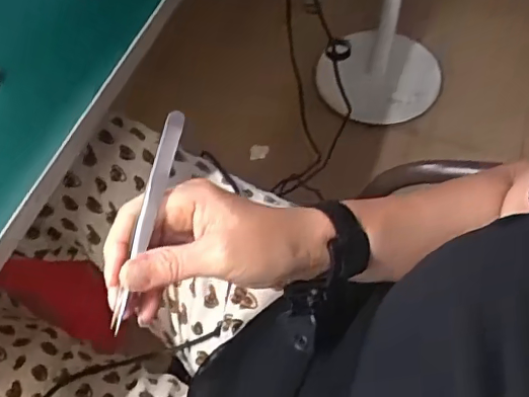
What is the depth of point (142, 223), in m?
0.330
